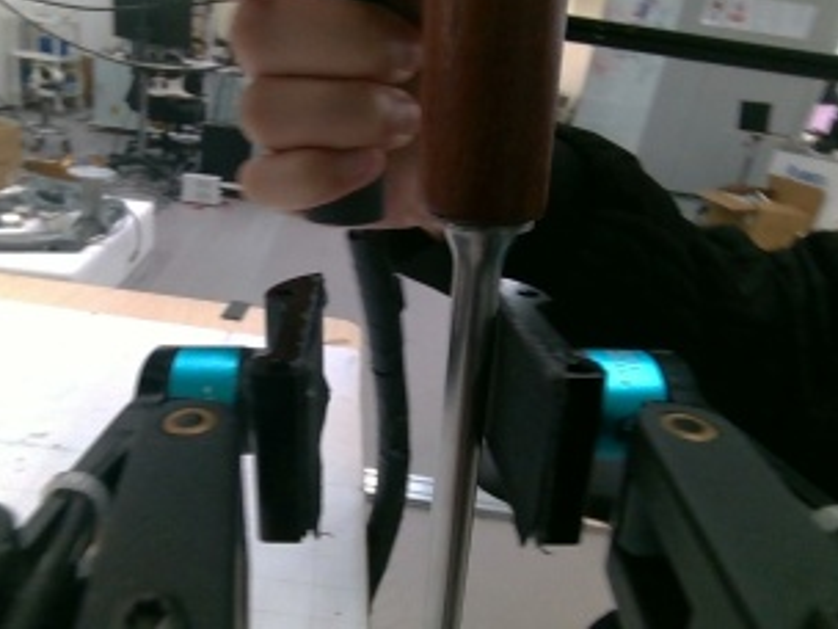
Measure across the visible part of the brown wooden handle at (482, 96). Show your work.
Real span: about 1.7 cm
Edges: (423, 96), (555, 96)
Apparent span = 555 - 423 = 132 px
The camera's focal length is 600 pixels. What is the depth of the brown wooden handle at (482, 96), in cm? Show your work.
Depth = focal length * real span / apparent span = 600 * 1.7 / 132 = 7.7 cm
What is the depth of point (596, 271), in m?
0.257
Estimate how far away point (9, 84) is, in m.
4.229
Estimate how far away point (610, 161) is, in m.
0.256
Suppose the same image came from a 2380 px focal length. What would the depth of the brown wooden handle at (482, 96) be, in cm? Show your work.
Depth = focal length * real span / apparent span = 2380 * 1.7 / 132 = 30.7 cm
